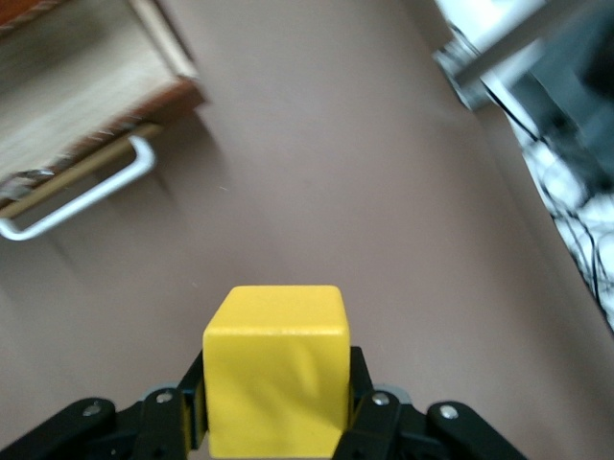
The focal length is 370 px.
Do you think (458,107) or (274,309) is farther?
(458,107)

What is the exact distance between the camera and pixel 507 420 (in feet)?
1.890

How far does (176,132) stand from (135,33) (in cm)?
14.4

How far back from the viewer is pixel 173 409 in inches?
4.34

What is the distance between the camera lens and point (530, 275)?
0.569 metres

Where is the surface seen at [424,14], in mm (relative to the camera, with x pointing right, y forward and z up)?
(169, 540, 318)

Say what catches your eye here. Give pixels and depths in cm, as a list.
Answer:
- block [276,368]: 13.9 cm
- handle [82,201]: 37.3 cm

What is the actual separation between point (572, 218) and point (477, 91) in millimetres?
220

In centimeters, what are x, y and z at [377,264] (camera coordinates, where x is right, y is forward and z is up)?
(10.1, 55.1, -4.8)

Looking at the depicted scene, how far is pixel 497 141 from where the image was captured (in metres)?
0.556

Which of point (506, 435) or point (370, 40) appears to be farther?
point (506, 435)

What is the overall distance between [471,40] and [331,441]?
1.690 feet

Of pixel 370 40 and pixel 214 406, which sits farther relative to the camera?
pixel 370 40

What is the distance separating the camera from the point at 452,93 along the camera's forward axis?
0.548 m

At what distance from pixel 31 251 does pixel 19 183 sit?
0.727ft

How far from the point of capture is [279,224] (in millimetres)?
539

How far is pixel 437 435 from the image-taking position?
0.339 feet

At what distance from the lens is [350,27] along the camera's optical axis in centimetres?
53.4
